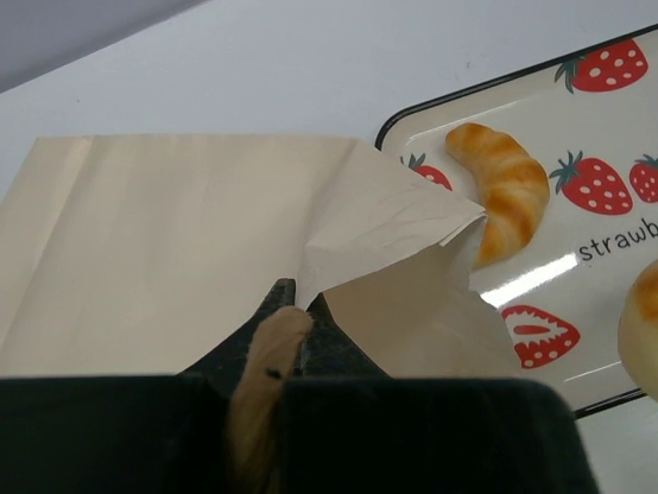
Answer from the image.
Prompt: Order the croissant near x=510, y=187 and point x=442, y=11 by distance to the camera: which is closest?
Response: the croissant near x=510, y=187

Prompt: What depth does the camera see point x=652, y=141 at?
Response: about 380 mm

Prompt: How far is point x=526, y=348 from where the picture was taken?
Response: about 339 mm

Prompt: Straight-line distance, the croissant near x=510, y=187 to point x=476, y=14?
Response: about 198 mm

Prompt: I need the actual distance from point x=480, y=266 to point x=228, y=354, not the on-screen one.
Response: about 295 mm

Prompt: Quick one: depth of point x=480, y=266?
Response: about 352 mm

